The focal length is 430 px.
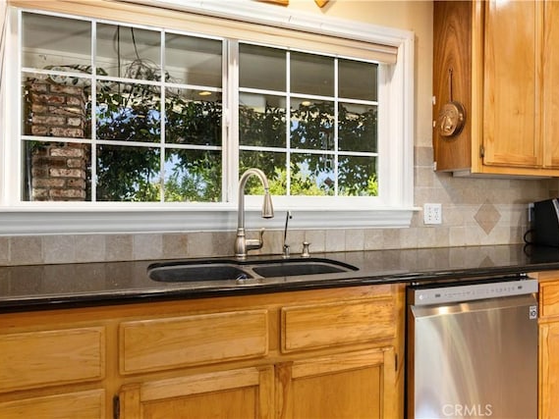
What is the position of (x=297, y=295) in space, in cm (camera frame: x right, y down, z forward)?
(6, 28, 141)

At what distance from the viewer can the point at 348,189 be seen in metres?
2.32

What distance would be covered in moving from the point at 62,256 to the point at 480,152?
1966mm

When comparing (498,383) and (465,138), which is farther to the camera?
(465,138)

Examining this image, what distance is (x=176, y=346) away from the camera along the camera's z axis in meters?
1.28

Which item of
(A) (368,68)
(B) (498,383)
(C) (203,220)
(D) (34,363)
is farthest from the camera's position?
(A) (368,68)

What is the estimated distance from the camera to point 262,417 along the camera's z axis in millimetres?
1384

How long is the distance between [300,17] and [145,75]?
2.55ft

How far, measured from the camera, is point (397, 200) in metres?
2.30

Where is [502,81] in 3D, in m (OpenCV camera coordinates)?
(1.13, -0.65, 2.15)

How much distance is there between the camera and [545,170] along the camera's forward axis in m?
2.27

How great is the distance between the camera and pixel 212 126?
2.05m

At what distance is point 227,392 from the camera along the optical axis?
1346 millimetres

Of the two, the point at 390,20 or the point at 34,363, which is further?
the point at 390,20

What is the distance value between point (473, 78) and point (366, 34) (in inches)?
22.5

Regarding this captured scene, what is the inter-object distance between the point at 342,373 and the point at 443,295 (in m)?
0.46

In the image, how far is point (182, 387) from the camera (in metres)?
1.29

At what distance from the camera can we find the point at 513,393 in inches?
66.0

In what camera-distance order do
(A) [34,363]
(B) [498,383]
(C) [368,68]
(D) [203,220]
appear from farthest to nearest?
(C) [368,68] > (D) [203,220] > (B) [498,383] > (A) [34,363]

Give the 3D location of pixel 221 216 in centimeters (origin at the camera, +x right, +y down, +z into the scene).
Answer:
(-26, 3, 197)

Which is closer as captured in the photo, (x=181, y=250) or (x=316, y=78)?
(x=181, y=250)

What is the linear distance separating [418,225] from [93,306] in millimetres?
1709

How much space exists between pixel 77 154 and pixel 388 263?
139 cm
